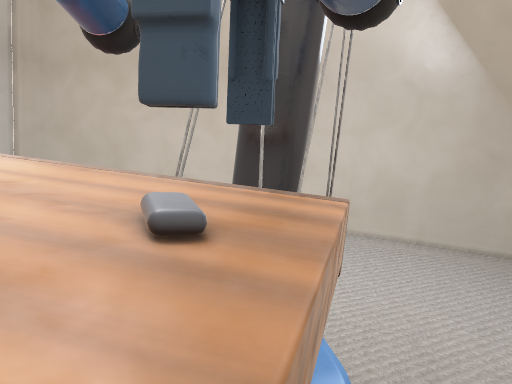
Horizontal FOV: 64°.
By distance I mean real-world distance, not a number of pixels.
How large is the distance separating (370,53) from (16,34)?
3.057m

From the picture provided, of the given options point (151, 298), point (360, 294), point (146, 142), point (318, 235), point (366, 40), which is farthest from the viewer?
point (146, 142)

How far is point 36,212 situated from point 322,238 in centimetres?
13.1

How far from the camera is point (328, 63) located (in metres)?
2.954

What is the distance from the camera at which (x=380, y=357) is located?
4.778 ft

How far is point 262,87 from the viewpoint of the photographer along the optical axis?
9.61 inches

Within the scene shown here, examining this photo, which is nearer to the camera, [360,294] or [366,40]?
[360,294]

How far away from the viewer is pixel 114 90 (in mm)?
3461

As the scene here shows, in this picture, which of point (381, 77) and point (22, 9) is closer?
point (381, 77)

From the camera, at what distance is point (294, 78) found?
87.2 centimetres

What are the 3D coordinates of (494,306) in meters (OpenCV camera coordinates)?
(1.153, 0.553, 1.988)

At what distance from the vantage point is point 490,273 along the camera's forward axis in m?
2.472

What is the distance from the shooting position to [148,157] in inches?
136.38

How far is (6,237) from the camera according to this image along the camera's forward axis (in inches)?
5.96

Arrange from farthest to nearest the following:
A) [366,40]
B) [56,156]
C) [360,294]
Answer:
[56,156] → [366,40] → [360,294]

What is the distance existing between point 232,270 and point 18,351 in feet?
0.223

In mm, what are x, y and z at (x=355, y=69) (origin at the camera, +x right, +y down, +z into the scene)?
(704, -866, 2909)

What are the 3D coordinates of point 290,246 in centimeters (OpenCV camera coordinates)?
(1.4, 2.3, 17.0)

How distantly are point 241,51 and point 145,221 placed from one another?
0.124m

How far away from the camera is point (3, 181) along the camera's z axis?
0.251m

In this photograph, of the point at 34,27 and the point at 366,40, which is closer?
the point at 366,40

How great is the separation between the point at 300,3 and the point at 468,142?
2356mm

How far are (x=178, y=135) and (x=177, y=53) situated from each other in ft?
10.818
